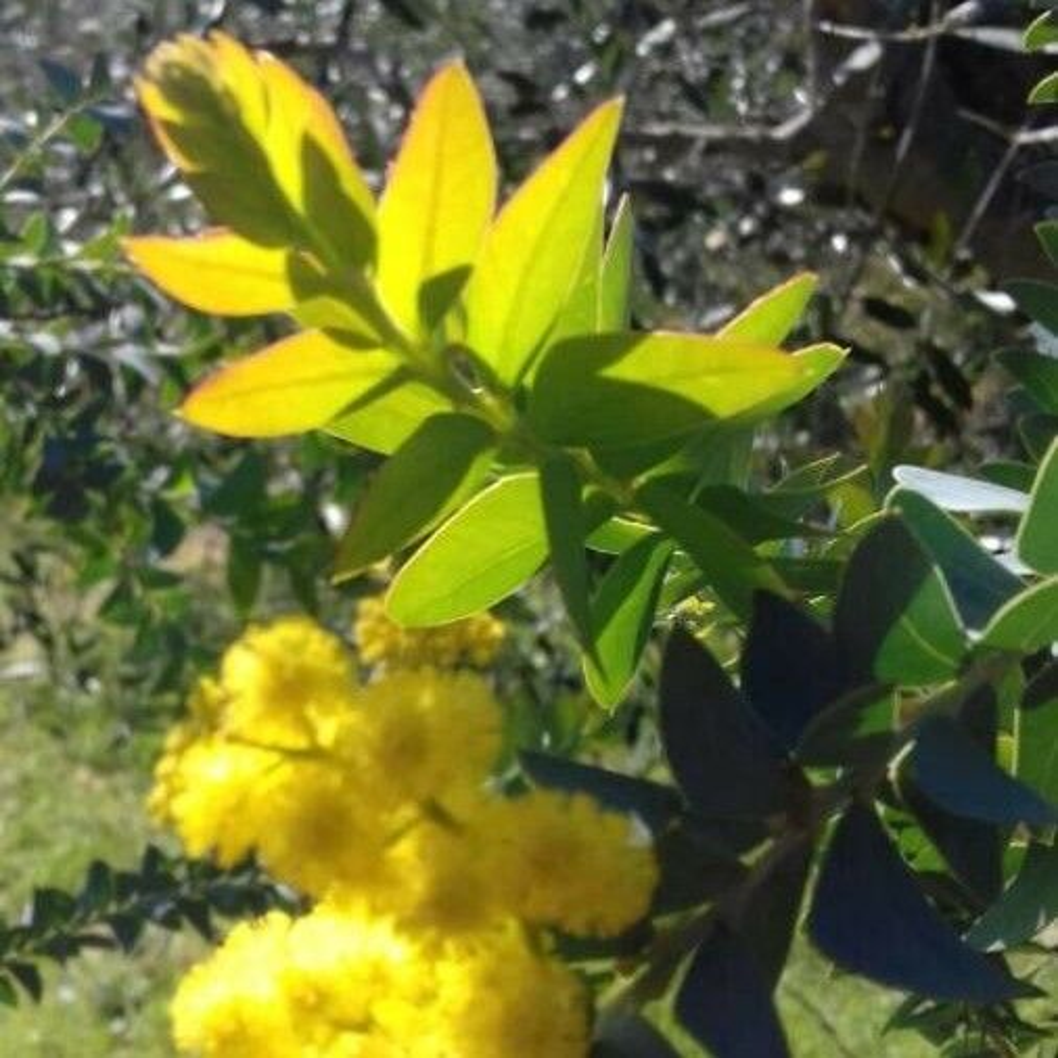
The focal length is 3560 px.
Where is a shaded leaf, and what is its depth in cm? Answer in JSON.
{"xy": [893, 923], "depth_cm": 24.9}
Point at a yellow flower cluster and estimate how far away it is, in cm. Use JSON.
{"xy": [425, 640], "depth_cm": 28.7}
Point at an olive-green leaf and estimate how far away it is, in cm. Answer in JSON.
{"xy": [567, 540], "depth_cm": 25.3}
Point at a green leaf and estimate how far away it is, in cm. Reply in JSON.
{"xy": [663, 385], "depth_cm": 25.0}
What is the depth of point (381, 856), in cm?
24.1
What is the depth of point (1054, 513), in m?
0.266
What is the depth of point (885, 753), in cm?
25.9
